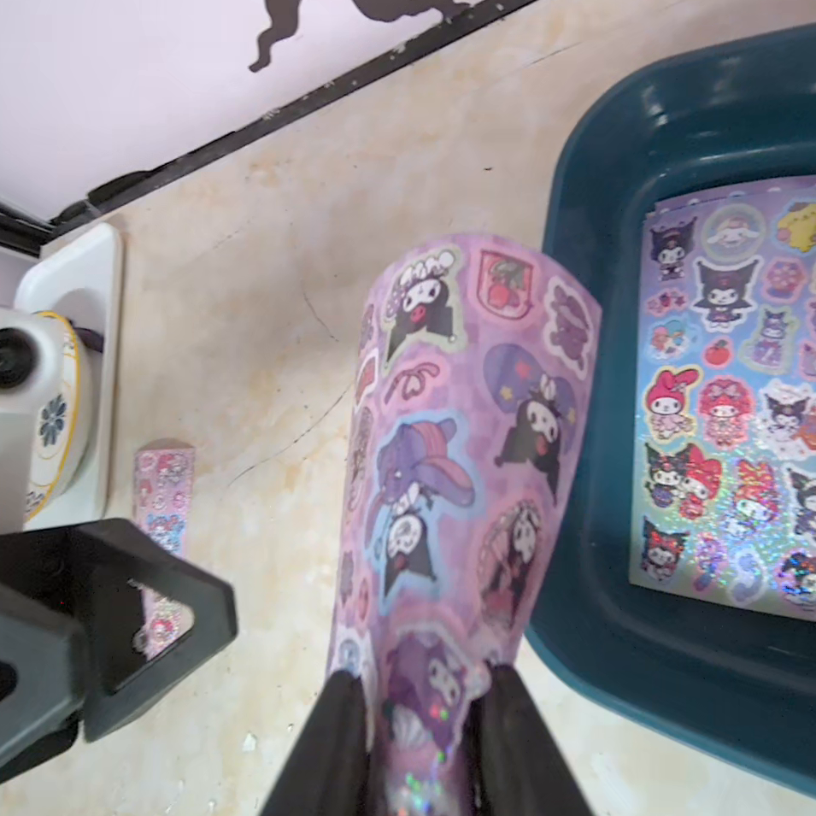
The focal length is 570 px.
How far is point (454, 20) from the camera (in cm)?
42.3
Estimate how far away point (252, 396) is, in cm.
45.0
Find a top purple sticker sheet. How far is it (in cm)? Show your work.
Position in the image: (756, 406)
Edge pixels: (753, 609), (755, 181)
Size in pixels = sqrt((755 - 753)^2 + (609 - 181)^2) = 428 px
Actual size: about 17.5 cm
Distance = focal length * actual size / size in pixels = 570 * 17.5 / 428 = 23.3 cm
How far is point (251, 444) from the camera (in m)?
0.440
